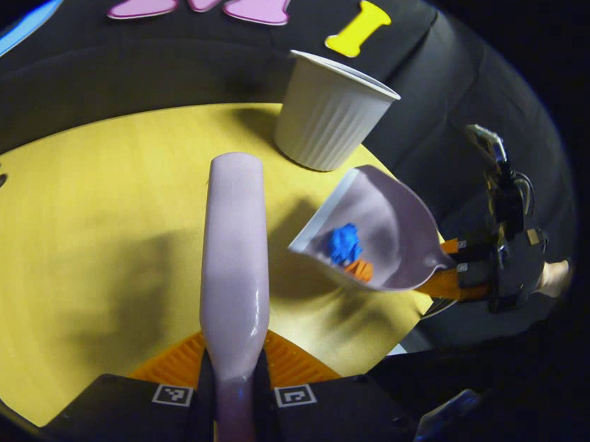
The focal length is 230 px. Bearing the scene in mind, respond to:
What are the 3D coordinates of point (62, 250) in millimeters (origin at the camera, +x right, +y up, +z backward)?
(-298, -43, -177)

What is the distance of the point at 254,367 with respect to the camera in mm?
93

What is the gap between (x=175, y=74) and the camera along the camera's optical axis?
342 millimetres

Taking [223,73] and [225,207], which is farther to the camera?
[223,73]

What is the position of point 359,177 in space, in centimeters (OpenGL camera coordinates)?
(10.4, 7.6, -34.4)

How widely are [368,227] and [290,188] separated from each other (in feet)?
0.525

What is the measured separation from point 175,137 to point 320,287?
41.0 centimetres

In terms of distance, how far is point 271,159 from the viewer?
0.441 meters

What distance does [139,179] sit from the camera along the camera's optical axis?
292mm

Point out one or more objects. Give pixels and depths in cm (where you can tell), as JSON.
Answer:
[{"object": "dustpan", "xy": [388, 234], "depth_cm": 33.7}, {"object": "lilac broom", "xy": [235, 251], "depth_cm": 11.2}, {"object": "bin", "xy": [327, 120], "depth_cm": 35.9}, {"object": "yellow table", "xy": [76, 237], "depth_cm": 19.7}, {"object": "blue wad", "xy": [345, 241]}]

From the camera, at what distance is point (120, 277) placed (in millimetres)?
204

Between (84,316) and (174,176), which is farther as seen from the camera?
(174,176)

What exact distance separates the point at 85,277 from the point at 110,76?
434mm

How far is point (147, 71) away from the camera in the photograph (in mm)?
294

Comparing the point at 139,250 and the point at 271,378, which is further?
the point at 139,250

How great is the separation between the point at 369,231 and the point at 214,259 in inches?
11.03

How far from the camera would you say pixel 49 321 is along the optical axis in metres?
0.120

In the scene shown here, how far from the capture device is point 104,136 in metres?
0.311
